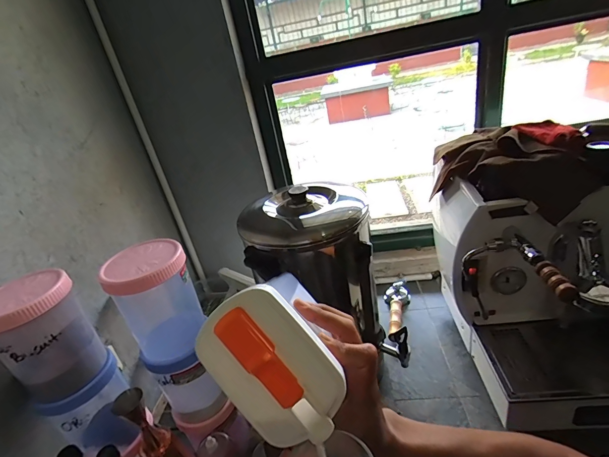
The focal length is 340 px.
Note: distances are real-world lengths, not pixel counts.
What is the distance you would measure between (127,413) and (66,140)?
55.9 centimetres

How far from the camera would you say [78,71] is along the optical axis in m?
0.77

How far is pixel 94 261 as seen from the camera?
753 mm

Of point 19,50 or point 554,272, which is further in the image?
point 19,50

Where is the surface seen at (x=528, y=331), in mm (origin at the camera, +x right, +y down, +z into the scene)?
(467, 215, 701)

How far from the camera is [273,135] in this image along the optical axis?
1033 millimetres

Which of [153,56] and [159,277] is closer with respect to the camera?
[159,277]

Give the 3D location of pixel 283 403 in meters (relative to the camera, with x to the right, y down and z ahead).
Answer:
(-0.017, 0.136, 0.263)

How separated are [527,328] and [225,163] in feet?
2.89

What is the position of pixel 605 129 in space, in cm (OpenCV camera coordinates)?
(59.9, -19.7, 67.1)

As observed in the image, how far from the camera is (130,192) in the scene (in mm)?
912

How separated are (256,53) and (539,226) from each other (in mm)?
799

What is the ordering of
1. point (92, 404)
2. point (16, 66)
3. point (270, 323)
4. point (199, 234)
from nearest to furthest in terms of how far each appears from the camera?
point (270, 323) < point (16, 66) < point (92, 404) < point (199, 234)

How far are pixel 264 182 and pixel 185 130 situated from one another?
27.9cm

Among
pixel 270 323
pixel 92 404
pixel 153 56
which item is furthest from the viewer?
pixel 153 56

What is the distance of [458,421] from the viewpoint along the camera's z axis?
73.2cm

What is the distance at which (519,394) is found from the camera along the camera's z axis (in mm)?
596

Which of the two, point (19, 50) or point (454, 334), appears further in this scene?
point (454, 334)

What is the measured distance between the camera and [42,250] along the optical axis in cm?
63.1

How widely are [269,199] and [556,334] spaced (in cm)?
64.2

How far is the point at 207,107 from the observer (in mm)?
962

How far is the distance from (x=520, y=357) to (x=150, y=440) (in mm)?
717

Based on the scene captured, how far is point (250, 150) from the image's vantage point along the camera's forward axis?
99.4 cm
